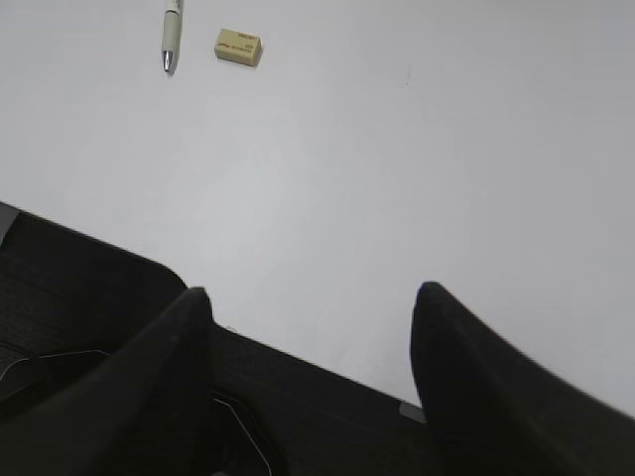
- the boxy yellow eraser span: 35 mm
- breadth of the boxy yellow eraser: 23 mm
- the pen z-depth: 385 mm
